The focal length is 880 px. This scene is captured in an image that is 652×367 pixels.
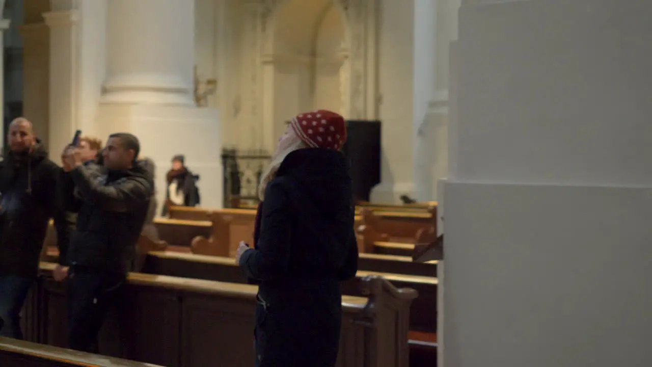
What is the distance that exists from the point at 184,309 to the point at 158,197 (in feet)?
23.8

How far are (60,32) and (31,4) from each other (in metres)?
2.78

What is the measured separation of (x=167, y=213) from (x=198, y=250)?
356cm

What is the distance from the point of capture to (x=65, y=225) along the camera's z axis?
5.17 meters

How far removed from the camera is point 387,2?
1574 centimetres

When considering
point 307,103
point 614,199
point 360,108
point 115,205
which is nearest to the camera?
point 614,199

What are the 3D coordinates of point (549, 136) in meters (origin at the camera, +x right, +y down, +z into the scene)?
(0.70, -0.15, 2.77)

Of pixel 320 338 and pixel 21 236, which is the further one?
pixel 21 236

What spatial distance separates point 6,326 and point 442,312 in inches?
110

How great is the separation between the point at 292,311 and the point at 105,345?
247 cm

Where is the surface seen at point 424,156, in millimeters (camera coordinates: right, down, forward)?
(1679, -467, 15094)

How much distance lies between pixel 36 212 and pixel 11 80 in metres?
15.3

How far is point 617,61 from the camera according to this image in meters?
2.68

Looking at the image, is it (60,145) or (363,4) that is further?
(363,4)

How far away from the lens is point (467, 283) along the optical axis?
2.90m

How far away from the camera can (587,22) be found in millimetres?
2719

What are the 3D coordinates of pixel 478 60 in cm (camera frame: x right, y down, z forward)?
(50, -40, 289)

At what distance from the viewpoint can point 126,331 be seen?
4961 mm

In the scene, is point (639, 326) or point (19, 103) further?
point (19, 103)

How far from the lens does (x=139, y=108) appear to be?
38.6 feet

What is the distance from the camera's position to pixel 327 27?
64.4 feet

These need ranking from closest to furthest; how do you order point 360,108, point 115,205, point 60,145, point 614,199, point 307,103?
point 614,199, point 115,205, point 60,145, point 360,108, point 307,103

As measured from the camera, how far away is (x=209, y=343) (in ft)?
15.1
